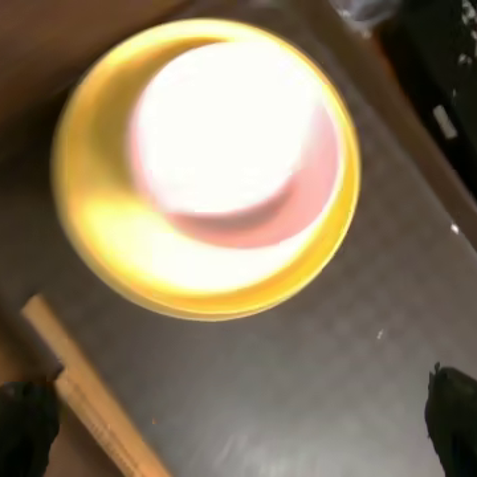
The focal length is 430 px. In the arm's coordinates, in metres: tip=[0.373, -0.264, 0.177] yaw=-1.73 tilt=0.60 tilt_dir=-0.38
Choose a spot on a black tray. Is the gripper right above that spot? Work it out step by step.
Black tray: pixel (282, 391)
Spot straight below the gripper: (196, 328)
Error right in the image ≈ 0.056 m
Error up in the image ≈ -0.041 m
Image right, in the arm's axes = (cos(yaw), sin(yaw)) = (cos(-1.73), sin(-1.73)) = (-0.159, -0.987)
Image up, in the arm's axes = (-sin(yaw), cos(yaw)) = (0.987, -0.159)
Move = error right × image right + error up × image up = 0.056 × (-0.159, -0.987) + (-0.041) × (0.987, -0.159) = (-0.049, -0.049) m
Goal = tip + move = (0.373, -0.264) + (-0.049, -0.049) = (0.324, -0.313) m
Length of the move = √((-0.049)² + (-0.049)²) = 0.069 m
Lined up (within 0.02 m)? 0.069 ≥ 0.02, so no
